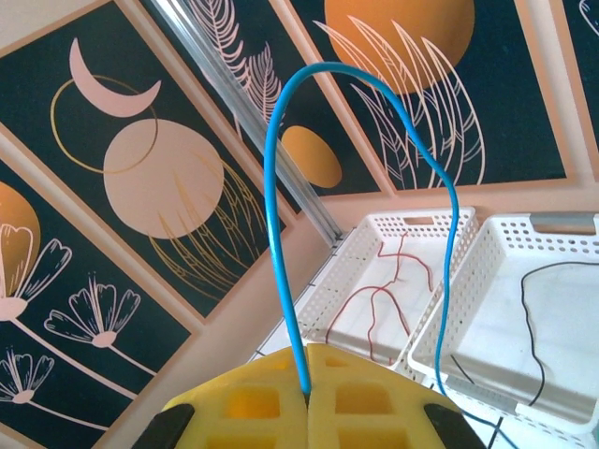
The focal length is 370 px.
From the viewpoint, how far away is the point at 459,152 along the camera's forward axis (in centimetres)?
61.3

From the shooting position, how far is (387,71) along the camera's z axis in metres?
0.589

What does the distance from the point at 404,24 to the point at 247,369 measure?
56.5 centimetres

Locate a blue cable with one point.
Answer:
(271, 187)

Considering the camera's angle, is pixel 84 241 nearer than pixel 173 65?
Yes

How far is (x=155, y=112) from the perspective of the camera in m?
0.764

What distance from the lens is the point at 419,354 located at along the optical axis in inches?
19.89

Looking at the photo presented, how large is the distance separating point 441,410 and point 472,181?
651 mm

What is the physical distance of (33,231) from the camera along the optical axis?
64.3 cm

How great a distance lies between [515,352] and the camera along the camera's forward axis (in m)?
0.500

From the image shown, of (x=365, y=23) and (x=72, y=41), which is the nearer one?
(x=365, y=23)

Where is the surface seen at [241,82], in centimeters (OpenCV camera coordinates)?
(-13.2, -33.0, 83.5)

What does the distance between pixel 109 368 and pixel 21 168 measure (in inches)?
15.85

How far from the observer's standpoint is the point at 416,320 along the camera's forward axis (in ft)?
2.083

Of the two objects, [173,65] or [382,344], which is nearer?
[382,344]

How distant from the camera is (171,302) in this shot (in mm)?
794

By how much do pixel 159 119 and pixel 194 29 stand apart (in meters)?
0.207

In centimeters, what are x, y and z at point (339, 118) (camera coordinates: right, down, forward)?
(7.9, -21.7, 72.8)
